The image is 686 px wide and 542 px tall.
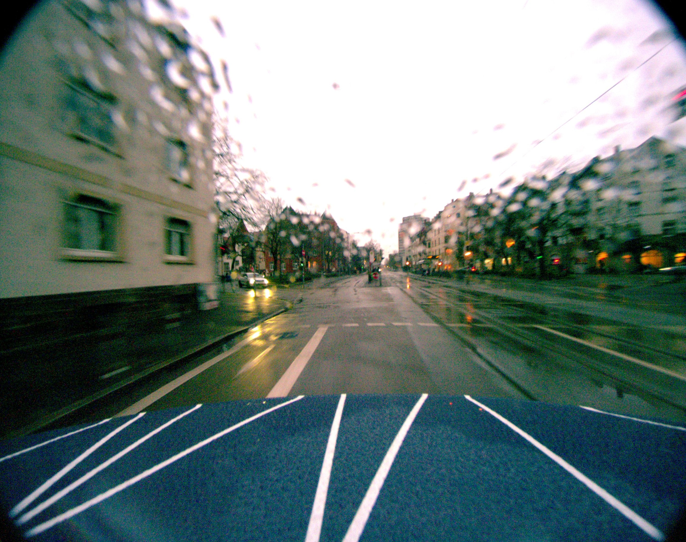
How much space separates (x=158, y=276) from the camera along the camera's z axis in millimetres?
8054

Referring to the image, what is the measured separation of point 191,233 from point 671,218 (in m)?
61.8

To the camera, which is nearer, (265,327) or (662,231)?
(265,327)

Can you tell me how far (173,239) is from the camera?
8887 mm

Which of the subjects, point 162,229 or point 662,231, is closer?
point 162,229

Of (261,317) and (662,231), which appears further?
(662,231)

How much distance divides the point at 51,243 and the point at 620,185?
62509mm

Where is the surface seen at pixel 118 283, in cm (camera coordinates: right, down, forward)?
(-639, 27, 682)

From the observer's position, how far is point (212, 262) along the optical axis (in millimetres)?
10692

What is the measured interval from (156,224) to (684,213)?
63.4 meters

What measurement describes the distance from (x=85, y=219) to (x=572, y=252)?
64.7 metres

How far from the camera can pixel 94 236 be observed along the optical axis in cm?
664

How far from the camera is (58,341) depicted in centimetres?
546

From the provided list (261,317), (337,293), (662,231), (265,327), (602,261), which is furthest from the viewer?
(602,261)

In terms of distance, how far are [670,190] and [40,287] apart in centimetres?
6497

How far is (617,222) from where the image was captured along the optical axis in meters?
39.1

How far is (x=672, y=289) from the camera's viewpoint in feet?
42.0

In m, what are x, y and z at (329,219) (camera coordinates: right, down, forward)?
(-4.49, -16.82, 74.85)

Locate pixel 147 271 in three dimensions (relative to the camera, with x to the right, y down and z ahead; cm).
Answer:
(-627, -7, 767)

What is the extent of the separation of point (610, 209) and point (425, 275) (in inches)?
1304

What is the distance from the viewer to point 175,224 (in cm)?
892

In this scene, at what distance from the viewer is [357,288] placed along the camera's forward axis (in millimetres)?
19878

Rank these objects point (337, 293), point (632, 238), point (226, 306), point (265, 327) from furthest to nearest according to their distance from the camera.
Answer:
point (632, 238) > point (337, 293) > point (226, 306) > point (265, 327)
